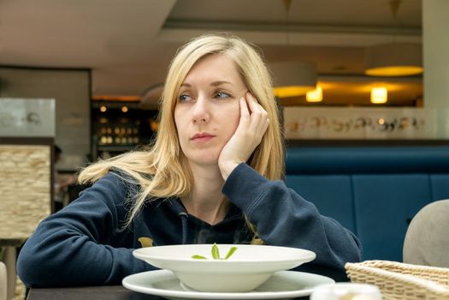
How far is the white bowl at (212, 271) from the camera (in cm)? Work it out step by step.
Edge pixels: (133, 256), (316, 256)
True size ≈ 24.5 cm
Size in pixels = 316 - 133 = 183 px
Focal length ≈ 670 px
Distance from the camera = focal length * true size / size in pixels = 670 * 24.5 / 183 = 89.7 cm
